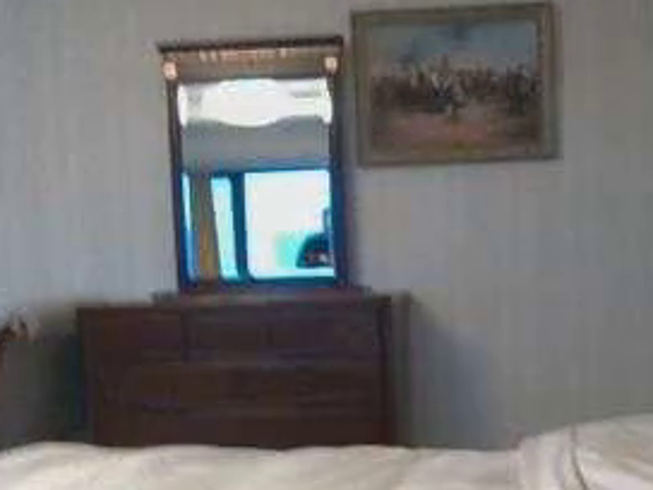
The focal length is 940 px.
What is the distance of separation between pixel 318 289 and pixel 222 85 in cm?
86.8

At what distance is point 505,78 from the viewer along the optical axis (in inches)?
143.24

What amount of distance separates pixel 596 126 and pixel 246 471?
242.3 centimetres

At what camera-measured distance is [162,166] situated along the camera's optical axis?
3895 mm

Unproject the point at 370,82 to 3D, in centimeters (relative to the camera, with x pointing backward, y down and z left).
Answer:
(-374.0, -61.8, -18.2)

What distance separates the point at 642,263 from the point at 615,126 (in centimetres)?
53.3

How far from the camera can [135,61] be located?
392.5cm

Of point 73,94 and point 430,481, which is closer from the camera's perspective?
point 430,481

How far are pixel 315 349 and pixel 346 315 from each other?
16.0cm

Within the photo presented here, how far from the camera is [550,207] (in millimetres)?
3595

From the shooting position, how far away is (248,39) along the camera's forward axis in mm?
3841

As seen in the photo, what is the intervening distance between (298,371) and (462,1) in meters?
1.54

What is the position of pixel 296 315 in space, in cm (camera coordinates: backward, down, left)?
(-331.5, 24.9, 9.6)

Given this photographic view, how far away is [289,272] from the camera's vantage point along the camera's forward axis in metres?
3.77

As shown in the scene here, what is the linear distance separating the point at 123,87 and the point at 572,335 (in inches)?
78.79

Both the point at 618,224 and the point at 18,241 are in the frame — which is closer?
the point at 618,224

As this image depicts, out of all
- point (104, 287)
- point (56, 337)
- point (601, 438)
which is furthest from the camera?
point (104, 287)

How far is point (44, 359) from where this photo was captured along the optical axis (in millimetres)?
3464

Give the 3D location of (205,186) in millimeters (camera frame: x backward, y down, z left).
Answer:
(-3839, -220, 456)

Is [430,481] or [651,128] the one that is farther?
[651,128]

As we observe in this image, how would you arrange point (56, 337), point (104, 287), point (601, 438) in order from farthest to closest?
1. point (104, 287)
2. point (56, 337)
3. point (601, 438)

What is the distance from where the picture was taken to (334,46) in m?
3.73

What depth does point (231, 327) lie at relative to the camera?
3363 mm
